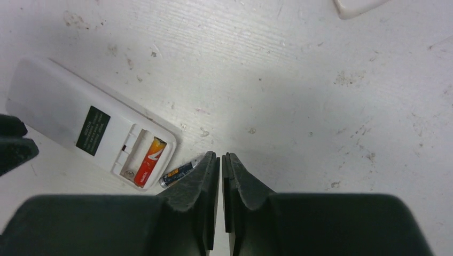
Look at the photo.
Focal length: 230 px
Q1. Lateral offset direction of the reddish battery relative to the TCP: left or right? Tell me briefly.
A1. My answer: left.

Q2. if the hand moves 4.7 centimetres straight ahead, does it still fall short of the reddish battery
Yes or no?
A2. No.

